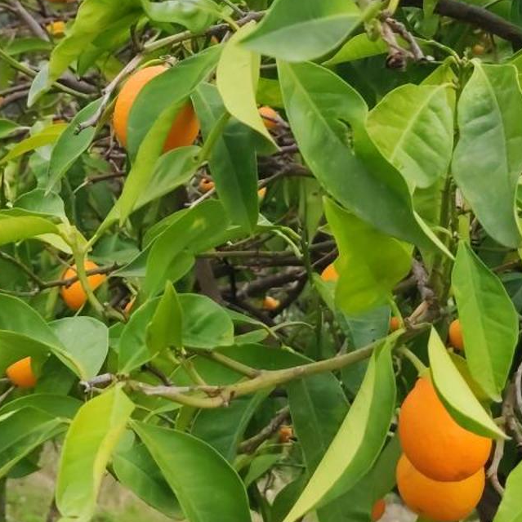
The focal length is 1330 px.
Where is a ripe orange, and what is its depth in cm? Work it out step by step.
Location: (437, 437)
Edge pixels: (406, 398), (468, 475)
Apparent span = sqrt((468 - 406)^2 + (475 - 398)^2) = 99 px
Physical span ≈ 5.2 cm
Depth = focal length * physical span / apparent span = 1330 * 5.2 / 99 = 69.9 cm
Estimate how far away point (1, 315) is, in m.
0.685
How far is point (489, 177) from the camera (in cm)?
59.2
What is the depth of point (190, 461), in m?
0.650
